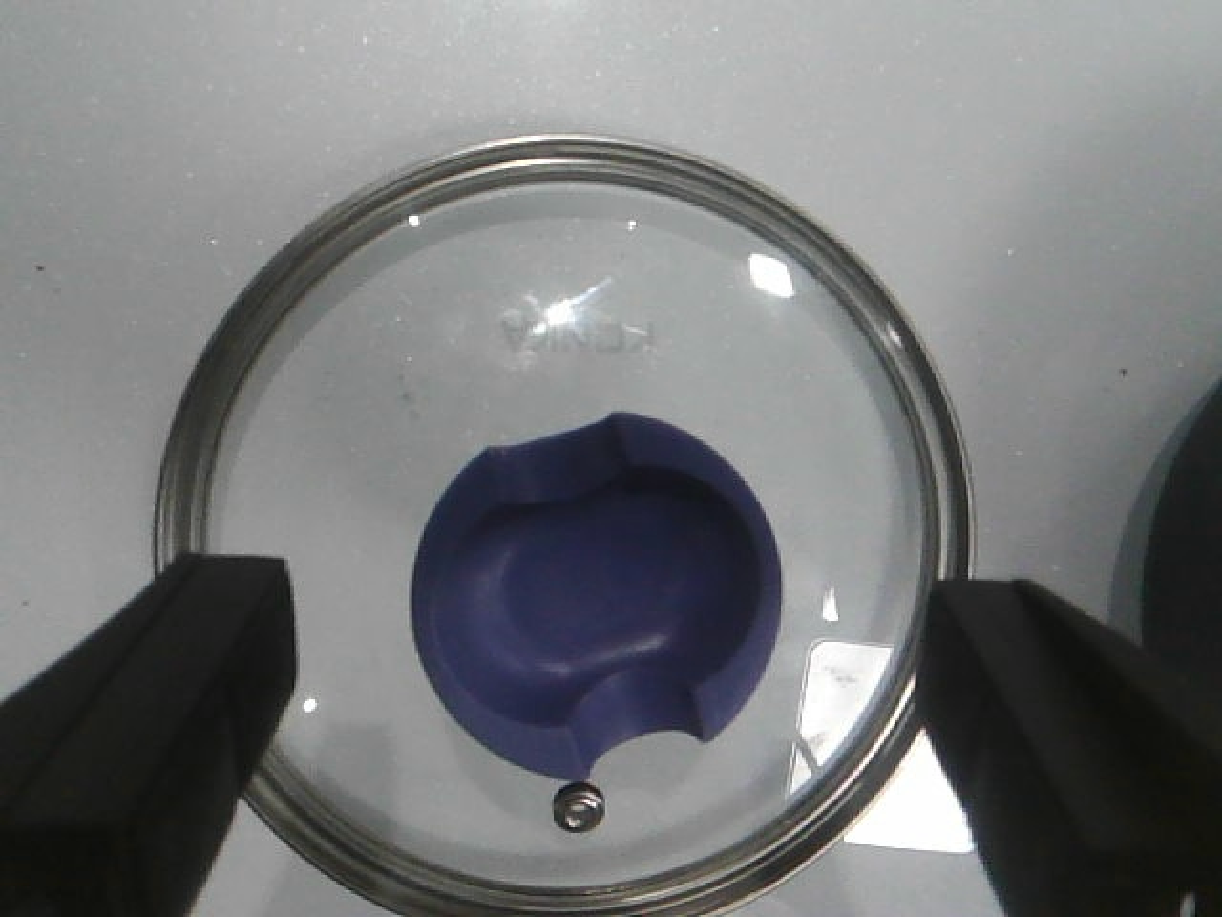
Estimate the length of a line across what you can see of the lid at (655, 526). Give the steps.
Physical size ≈ 18.1 cm
Edge pixels: (157, 526), (969, 526)
Size in the image = 969 − 157 = 812 px
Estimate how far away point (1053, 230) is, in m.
0.221
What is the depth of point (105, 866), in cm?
6.5
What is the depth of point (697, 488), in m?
0.158
